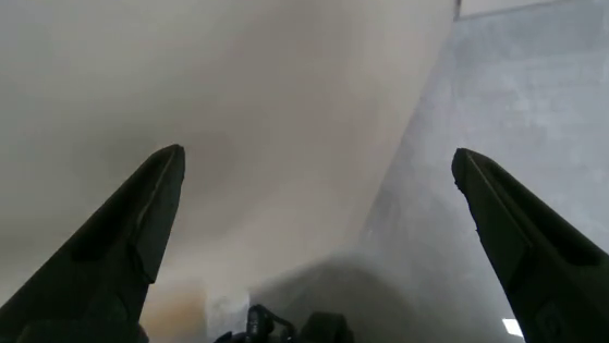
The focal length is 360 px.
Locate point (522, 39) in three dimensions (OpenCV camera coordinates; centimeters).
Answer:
(35.4, -21.5, 58.1)

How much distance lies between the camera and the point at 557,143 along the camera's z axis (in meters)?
0.564

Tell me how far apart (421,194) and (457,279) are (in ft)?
0.495

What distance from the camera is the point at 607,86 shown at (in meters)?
0.542

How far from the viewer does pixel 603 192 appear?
538 millimetres

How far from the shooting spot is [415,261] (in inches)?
24.64

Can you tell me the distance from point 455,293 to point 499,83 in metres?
0.356

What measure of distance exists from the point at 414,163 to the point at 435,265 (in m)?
0.177

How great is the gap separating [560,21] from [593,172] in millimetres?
241

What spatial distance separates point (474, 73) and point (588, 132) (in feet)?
0.620

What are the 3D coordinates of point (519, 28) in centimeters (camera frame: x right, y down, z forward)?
(35.0, -23.3, 58.2)

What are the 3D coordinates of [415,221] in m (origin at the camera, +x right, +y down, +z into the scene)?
(0.194, 0.087, 0.631)

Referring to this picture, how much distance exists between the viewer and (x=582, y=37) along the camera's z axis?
553mm

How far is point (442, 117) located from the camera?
62.4cm

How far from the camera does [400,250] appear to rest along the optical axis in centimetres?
63.7

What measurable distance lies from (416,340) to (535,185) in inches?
12.64

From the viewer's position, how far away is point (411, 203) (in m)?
0.638

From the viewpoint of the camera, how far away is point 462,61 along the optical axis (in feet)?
2.010
